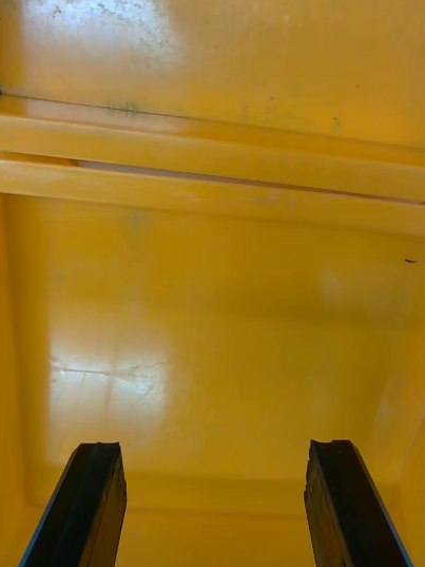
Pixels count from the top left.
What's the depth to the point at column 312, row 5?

It's about 0.204 m away.

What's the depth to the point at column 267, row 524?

It's about 0.353 m away.

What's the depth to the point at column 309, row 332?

It's about 0.285 m away.

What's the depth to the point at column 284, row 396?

It's about 0.307 m away.

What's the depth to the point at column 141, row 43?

It's about 0.211 m away.

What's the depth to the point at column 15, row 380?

It's about 0.293 m away.

